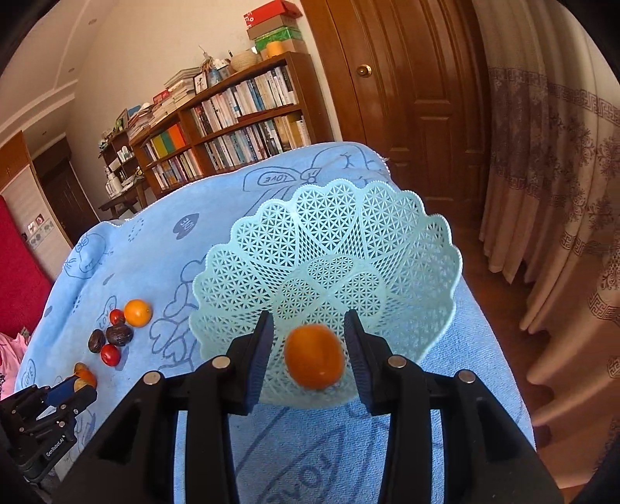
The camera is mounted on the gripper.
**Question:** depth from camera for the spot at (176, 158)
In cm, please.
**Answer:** 149.8 centimeters.

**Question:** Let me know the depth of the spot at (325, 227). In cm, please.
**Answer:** Around 25.6 centimeters.

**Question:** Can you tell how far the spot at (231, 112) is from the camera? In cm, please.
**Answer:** Close to 110.8 centimeters.

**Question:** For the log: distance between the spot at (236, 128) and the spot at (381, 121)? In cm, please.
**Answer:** My estimate is 78.9 centimeters.

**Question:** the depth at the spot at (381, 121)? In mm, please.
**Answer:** 1038 millimeters, roughly.

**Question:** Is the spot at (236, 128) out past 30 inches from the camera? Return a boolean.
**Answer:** true

